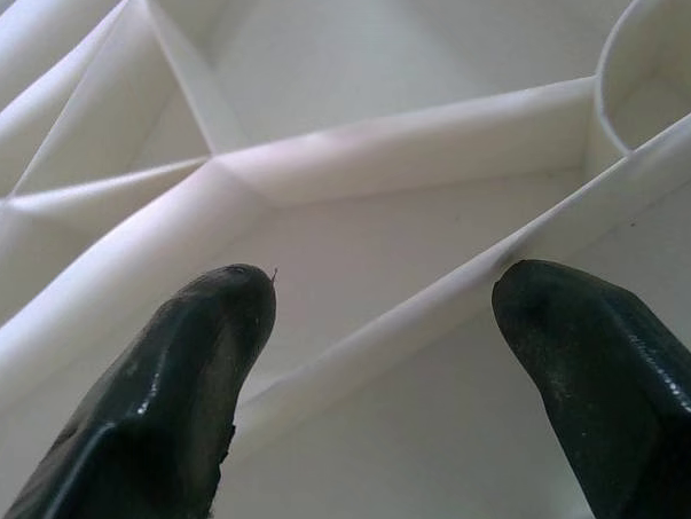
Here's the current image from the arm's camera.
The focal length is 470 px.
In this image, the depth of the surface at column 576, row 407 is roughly 2.9in.
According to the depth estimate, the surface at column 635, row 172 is 3.6in from the camera.
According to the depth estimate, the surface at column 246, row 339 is 3.4in from the camera.
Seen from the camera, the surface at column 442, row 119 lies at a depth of 4.3in.
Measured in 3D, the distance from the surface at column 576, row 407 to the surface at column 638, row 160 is 1.9in.
